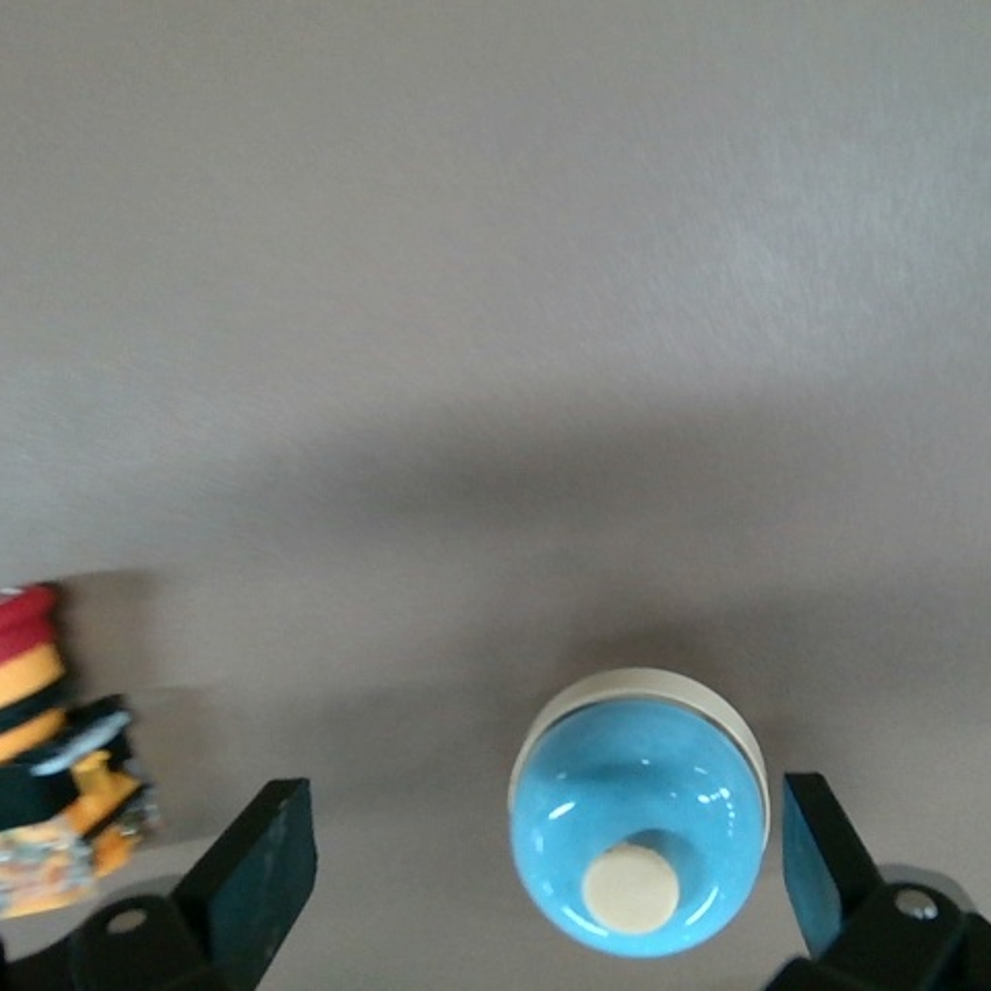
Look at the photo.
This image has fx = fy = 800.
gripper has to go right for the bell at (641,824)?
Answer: Yes.
